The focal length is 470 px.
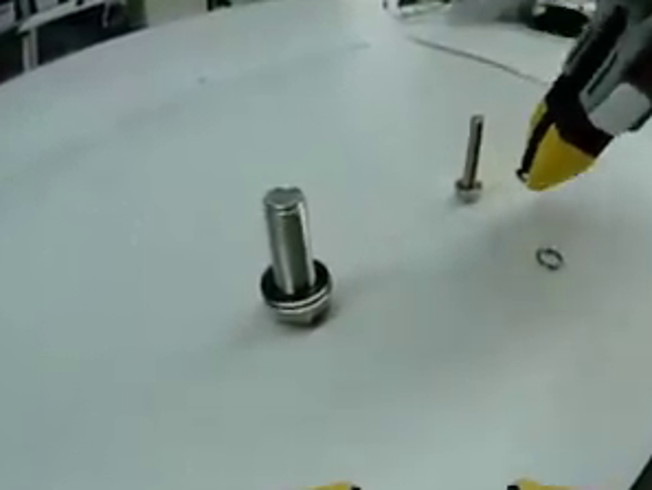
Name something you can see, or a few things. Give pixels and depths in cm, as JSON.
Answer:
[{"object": "thin threaded stud", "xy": [470, 157], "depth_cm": 29.4}, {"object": "white table", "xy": [93, 319], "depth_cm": 25.0}, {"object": "thicker bolt", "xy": [290, 253], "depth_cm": 21.3}]

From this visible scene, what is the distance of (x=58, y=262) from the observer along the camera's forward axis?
0.296 meters

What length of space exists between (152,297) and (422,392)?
16.3 cm

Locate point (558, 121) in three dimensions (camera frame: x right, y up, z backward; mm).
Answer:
(125, 71, -228)

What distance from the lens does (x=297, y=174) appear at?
1.171 ft

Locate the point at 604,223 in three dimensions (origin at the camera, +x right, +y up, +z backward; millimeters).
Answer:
(196, 19, -287)

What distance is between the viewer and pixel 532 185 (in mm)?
255

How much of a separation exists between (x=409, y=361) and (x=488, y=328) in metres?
0.046

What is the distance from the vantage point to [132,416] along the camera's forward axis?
0.198 m

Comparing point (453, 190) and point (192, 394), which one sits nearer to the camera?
point (192, 394)

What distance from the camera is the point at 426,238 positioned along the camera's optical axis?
28.4 cm

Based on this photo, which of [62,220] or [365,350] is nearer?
[365,350]

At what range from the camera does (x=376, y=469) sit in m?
0.170

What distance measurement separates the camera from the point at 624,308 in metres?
0.223

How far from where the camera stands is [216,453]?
18.1 cm

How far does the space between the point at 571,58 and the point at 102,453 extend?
338mm

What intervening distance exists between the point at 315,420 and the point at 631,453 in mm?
142

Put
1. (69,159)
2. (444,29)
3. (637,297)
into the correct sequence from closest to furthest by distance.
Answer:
(637,297)
(69,159)
(444,29)
